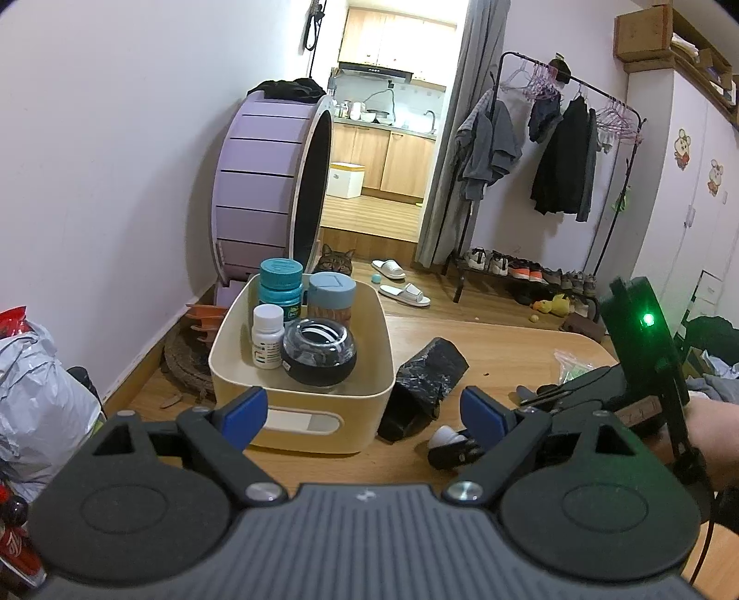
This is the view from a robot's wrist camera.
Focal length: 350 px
What's farther from the viewpoint: the small white bottle located at (269,335) or the surface at (322,119)? Tell me briefly.
The surface at (322,119) is more distant.
Along the viewing direction, how far away is the blue-lidded jar located at (331,295)? Tell me briefly.
0.337 m, roughly.
The teal-capped bottle located at (280,286) — depth? Tell me briefly.
About 0.332 m.
Distance of the cream container located at (295,415) from the lens? Tell me briefly.
0.238 m, roughly.
Let me know the depth of the surface at (553,279). Tell me briefly.
Depth: 1.901 m.
what is the distance from camera to the surface at (148,157) minus the distance to the surface at (517,379)
Tell me briefly.
By about 0.335 m.
Range to the surface at (546,129)? Tell me briefly.
The depth is 1.540 m.
